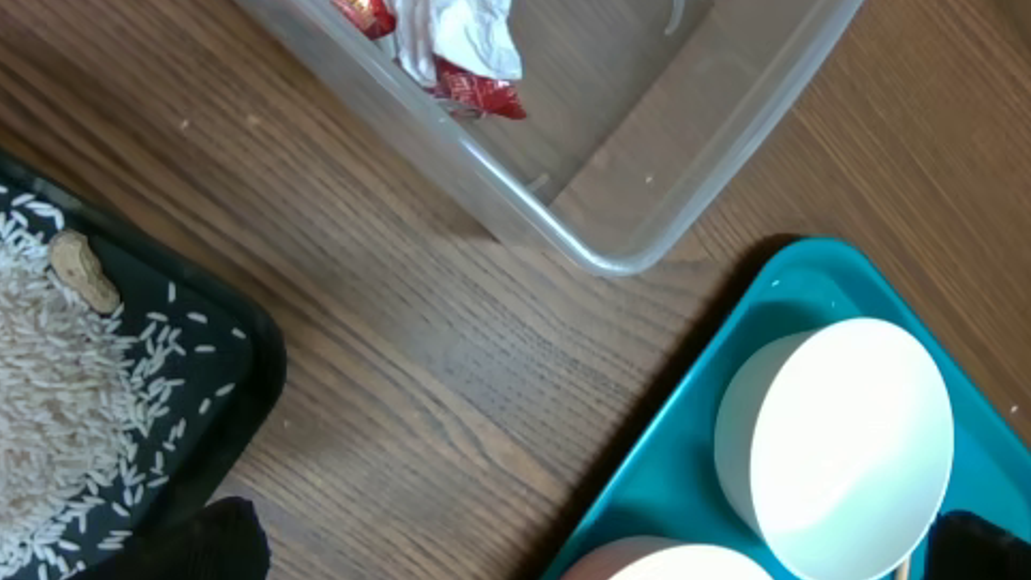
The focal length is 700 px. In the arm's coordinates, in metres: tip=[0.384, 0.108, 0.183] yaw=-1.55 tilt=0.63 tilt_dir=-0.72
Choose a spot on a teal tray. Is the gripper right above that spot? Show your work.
Teal tray: at (820, 287)
Where the gripper would land: (377, 373)
Gap right in the image ≈ 0.215 m
Gap up in the image ≈ 0.035 m
Image right, in the arm's axes = (cos(yaw), sin(yaw)) = (cos(-1.55), sin(-1.55)) = (0.021, -1.000)
Image up, in the arm's axes = (-sin(yaw), cos(yaw)) = (1.000, 0.021)
Move = gap right × image right + gap up × image up = 0.215 × (0.021, -1.000) + 0.035 × (1.000, 0.021) = (0.040, -0.214) m
Target = tip + move = (0.384, 0.108) + (0.040, -0.214) = (0.424, -0.106) m
Length of the move = √(0.040² + (-0.214)²) = 0.218 m
Lined up (within 0.02 m)? 0.218 ≥ 0.02, so no
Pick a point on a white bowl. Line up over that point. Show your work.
White bowl: at (835, 435)
Where the gripper would land: (377, 373)
Gap right in the image ≈ 0.216 m
Gap up in the image ≈ -0.039 m
Image right, in the arm's axes = (cos(yaw), sin(yaw)) = (cos(-1.55), sin(-1.55)) = (0.021, -1.000)
Image up, in the arm's axes = (-sin(yaw), cos(yaw)) = (1.000, 0.021)
Move = gap right × image right + gap up × image up = 0.216 × (0.021, -1.000) + (-0.039) × (1.000, 0.021) = (-0.034, -0.217) m
Target = tip + move = (0.384, 0.108) + (-0.034, -0.217) = (0.350, -0.109) m
Length of the move = √((-0.034)² + (-0.217)²) = 0.220 m
Lined up before moving (within 0.02 m)? 0.220 ≥ 0.02, so no
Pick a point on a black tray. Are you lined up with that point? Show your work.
Black tray: at (244, 362)
Where the gripper would land: (377, 373)
Gap right in the image ≈ -0.045 m
Gap up in the image ≈ 0.007 m
Image right, in the arm's axes = (cos(yaw), sin(yaw)) = (cos(-1.55), sin(-1.55)) = (0.021, -1.000)
Image up, in the arm's axes = (-sin(yaw), cos(yaw)) = (1.000, 0.021)
Move = gap right × image right + gap up × image up = -0.045 × (0.021, -1.000) + 0.007 × (1.000, 0.021) = (0.006, 0.045) m
Target = tip + move = (0.384, 0.108) + (0.006, 0.045) = (0.390, 0.153) m
Length of the move = √(0.006² + 0.045²) = 0.045 m
Lined up (within 0.02 m)? 0.045 ≥ 0.02, so no
